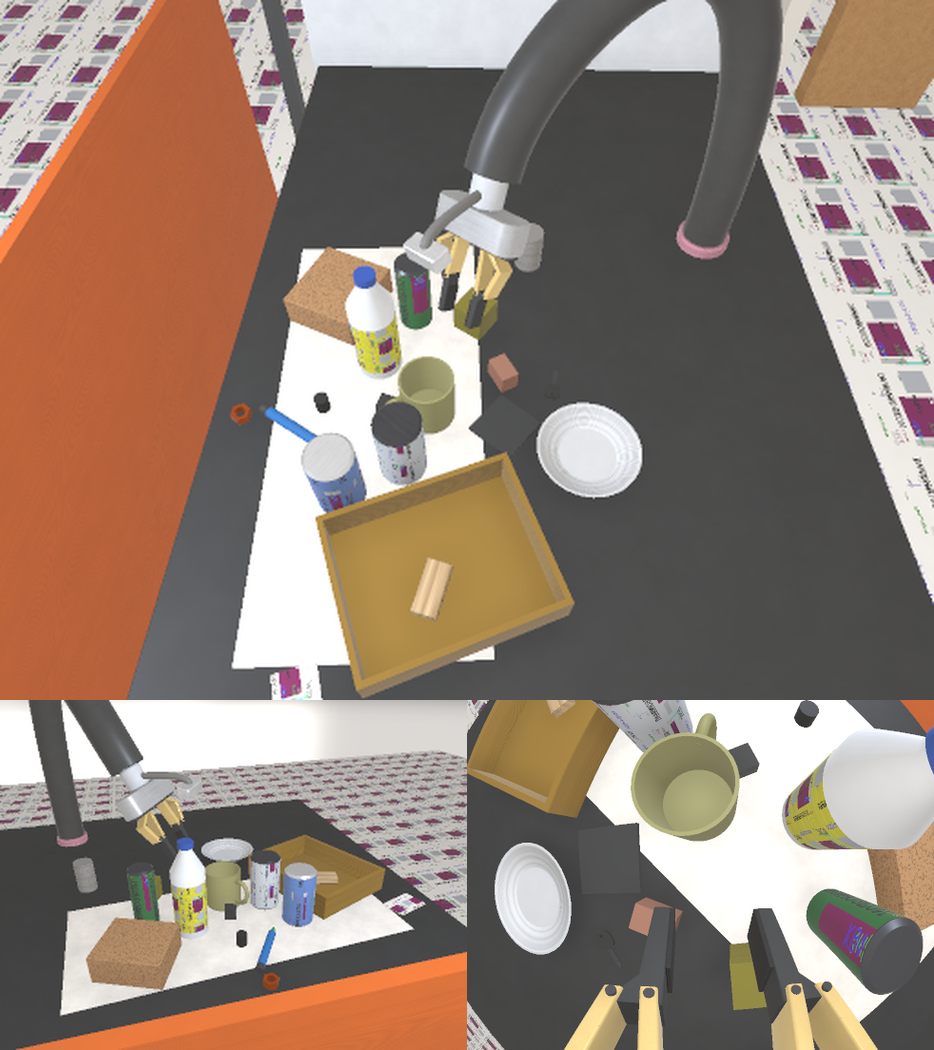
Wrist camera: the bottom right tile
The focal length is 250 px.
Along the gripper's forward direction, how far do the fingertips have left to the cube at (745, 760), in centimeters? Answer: 14.0 cm
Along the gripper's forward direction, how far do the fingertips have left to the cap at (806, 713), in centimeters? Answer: 15.6 cm
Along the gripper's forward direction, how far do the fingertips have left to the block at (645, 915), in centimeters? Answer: 7.9 cm
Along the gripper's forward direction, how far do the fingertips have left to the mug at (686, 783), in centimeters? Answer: 15.9 cm
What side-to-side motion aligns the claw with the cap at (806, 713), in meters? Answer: right by 0.104 m
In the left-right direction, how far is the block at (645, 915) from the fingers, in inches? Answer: left by 2.2 in
